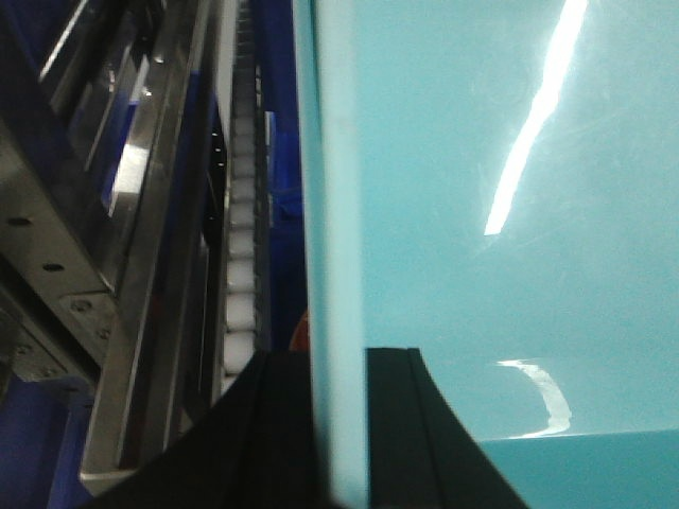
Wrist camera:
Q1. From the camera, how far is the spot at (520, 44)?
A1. 18.4 cm

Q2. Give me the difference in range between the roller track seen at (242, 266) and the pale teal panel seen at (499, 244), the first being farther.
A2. 24.3 cm

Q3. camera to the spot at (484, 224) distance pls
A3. 20.7 cm

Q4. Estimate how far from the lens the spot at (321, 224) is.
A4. 8.2 cm

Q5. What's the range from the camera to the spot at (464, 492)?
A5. 6.5 cm

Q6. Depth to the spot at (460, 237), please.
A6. 20.8 cm

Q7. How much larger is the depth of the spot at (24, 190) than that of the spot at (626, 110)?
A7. 9.3 cm

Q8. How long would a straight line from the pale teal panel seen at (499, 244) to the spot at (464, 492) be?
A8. 15.4 cm

